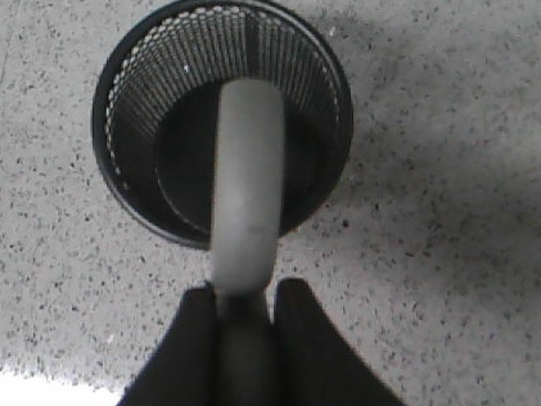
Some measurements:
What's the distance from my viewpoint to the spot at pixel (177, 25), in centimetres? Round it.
23
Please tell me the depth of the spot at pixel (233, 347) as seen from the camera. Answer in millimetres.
96
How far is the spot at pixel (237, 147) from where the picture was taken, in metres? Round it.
0.09
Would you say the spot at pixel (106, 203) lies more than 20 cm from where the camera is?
yes
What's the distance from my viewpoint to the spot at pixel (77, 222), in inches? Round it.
12
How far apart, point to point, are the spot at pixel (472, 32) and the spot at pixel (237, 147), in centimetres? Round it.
26
